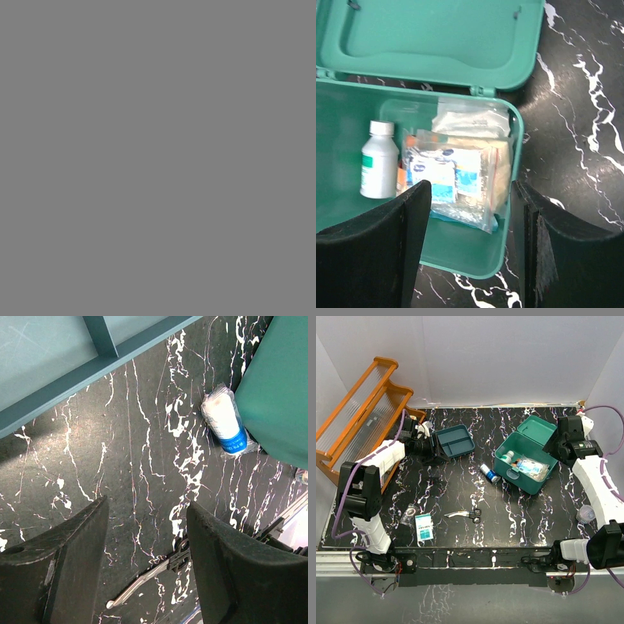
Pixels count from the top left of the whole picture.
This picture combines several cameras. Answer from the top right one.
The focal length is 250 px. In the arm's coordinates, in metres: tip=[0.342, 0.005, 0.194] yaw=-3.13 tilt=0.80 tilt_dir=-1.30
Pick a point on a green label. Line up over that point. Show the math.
Green label: pixel (367, 161)
Spot straight below the gripper: (502, 159)
Error right in the image ≈ -0.172 m
Error up in the image ≈ -0.010 m
Image right, in the arm's axes = (cos(yaw), sin(yaw)) = (cos(-3.13), sin(-3.13)) = (-1.000, -0.012)
Image up, in the arm's axes = (-sin(yaw), cos(yaw)) = (0.012, -1.000)
Move = error right × image right + error up × image up = -0.172 × (-1.000, -0.012) + (-0.010) × (0.012, -1.000) = (0.172, 0.012) m
New position = tip + move = (0.342, 0.005) + (0.172, 0.012) = (0.514, 0.017) m
Length of the move = √(0.172² + 0.012²) = 0.172 m
Already lined up (within 0.02 m)? 0.172 ≥ 0.02, so no
